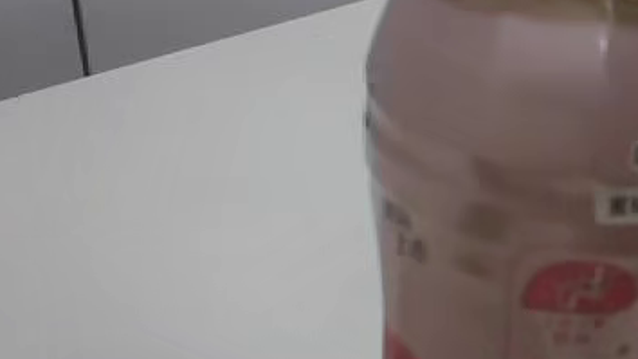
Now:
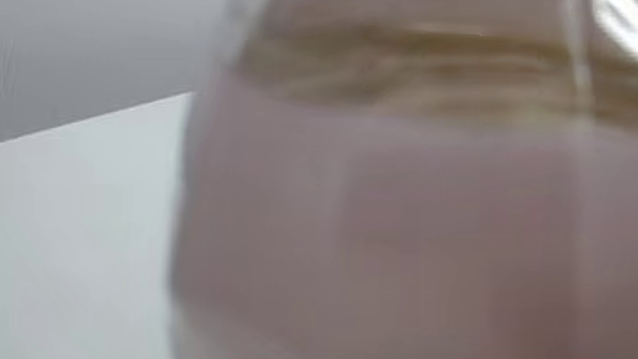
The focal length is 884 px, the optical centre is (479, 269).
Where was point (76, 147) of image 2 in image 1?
[171, 76]
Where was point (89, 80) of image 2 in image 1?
[168, 19]
